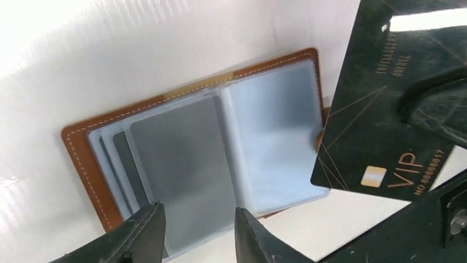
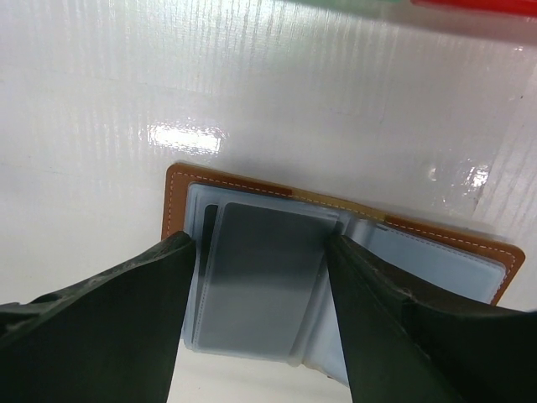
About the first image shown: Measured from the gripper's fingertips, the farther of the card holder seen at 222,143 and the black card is the black card.
